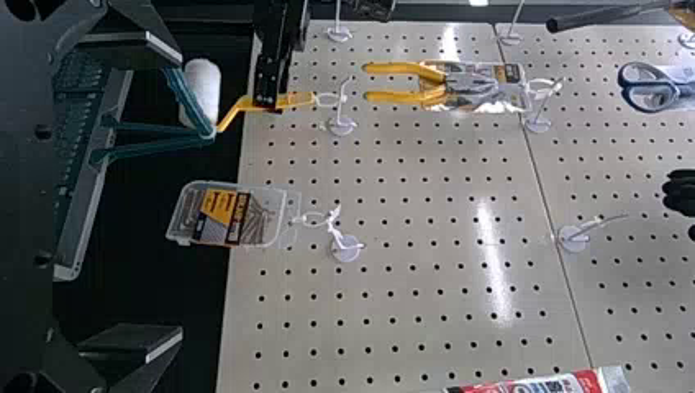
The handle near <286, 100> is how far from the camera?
0.439 m
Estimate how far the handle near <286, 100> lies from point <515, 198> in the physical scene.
0.321 m
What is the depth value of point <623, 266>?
0.428 m
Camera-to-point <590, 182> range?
0.476 m
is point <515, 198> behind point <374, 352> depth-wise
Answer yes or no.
yes
